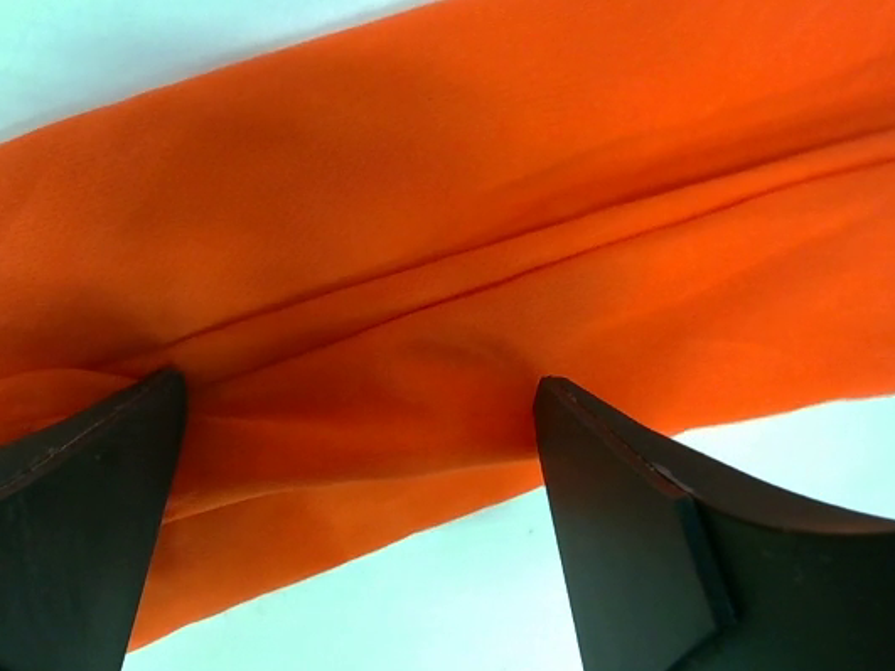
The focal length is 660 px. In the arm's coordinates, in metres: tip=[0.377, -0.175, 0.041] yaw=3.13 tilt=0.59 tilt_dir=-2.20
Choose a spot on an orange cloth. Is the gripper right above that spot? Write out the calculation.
Orange cloth: at (629, 172)
Where the gripper would land: (354, 386)
Offset right in the image ≈ 0.066 m
Offset up in the image ≈ 0.044 m
Image right, in the arm's axes = (cos(yaw), sin(yaw)) = (cos(3.13), sin(3.13)) = (-1.000, 0.012)
Image up, in the arm's axes = (-sin(yaw), cos(yaw)) = (-0.012, -1.000)
Move = offset right × image right + offset up × image up = 0.066 × (-1.000, 0.012) + 0.044 × (-0.012, -1.000) = (-0.067, -0.043) m
Goal = tip + move = (0.377, -0.175) + (-0.067, -0.043) = (0.310, -0.218) m
Distance to move = √((-0.067)² + (-0.043)²) = 0.080 m
Lined up (within 0.02 m)? 0.080 ≥ 0.02, so no
